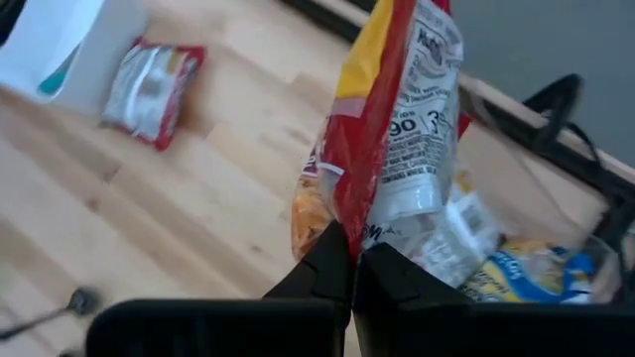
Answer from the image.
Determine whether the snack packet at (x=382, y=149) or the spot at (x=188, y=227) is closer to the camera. The snack packet at (x=382, y=149).
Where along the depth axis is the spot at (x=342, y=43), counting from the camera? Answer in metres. Around 0.444 m.
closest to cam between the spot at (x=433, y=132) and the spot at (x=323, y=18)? The spot at (x=433, y=132).
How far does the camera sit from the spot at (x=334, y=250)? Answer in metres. Around 0.081 m.
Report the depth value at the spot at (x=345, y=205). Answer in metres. Around 0.092 m.
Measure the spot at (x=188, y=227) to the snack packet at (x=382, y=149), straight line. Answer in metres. Around 0.410 m.
